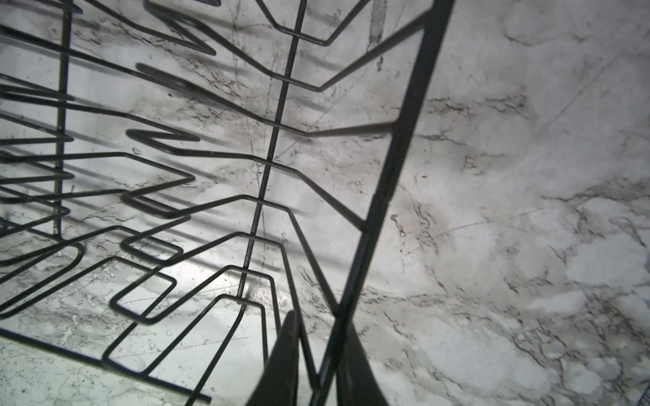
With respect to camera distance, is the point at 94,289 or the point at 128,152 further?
the point at 94,289

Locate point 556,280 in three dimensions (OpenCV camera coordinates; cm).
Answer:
(18.6, 6.2, 17.4)

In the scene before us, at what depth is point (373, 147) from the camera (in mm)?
169

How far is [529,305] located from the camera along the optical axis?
0.179 m

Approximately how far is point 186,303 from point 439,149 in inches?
9.51

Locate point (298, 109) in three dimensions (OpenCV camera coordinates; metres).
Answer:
(-0.013, -0.059, 0.168)

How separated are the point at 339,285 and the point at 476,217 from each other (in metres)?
0.116

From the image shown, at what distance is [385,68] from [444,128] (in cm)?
5.8

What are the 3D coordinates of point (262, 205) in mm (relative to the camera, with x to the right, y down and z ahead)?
(-42, 8, 182)

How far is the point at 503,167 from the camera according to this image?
0.164 metres

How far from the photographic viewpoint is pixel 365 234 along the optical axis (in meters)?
0.068

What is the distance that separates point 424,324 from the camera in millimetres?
189

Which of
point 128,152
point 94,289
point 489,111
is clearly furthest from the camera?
point 94,289

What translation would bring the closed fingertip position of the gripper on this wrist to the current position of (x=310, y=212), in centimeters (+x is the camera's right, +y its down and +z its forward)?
(-0.2, -3.7, 8.6)

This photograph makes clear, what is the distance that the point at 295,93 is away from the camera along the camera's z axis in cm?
16.6

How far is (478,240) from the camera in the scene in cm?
17.4

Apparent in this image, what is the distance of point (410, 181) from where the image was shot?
170 mm

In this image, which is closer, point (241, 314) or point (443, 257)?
point (443, 257)

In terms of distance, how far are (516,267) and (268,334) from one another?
0.683ft

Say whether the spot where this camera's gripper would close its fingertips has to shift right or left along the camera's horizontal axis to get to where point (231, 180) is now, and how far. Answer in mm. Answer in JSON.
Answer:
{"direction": "left", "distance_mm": 65}

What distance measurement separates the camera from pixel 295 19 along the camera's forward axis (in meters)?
0.158

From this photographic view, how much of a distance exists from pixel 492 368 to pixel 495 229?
11.5cm

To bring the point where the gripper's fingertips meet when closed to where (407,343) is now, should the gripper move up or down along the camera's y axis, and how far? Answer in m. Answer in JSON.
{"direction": "down", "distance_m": 0.068}

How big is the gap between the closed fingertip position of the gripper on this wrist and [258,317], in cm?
12.6

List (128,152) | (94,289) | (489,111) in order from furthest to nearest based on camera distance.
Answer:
(94,289), (128,152), (489,111)

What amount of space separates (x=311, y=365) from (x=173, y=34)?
217 millimetres

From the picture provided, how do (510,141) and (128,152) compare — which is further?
(128,152)
